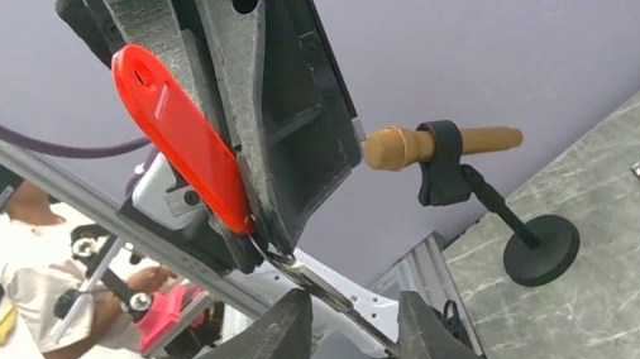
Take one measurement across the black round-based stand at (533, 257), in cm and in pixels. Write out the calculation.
Physical size ≈ 10.8 cm
Edges: (512, 279), (569, 222)
Size in pixels = sqrt((569 - 512)^2 + (279 - 222)^2) = 81 px
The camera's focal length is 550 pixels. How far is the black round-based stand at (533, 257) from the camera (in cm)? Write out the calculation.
Depth = focal length * physical size / size in pixels = 550 * 10.8 / 81 = 73.3 cm
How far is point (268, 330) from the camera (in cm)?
10.7
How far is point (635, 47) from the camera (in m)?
0.810
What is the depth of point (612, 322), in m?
0.619
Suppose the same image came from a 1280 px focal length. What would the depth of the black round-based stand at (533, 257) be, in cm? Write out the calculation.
Depth = focal length * physical size / size in pixels = 1280 * 10.8 / 81 = 170.7 cm
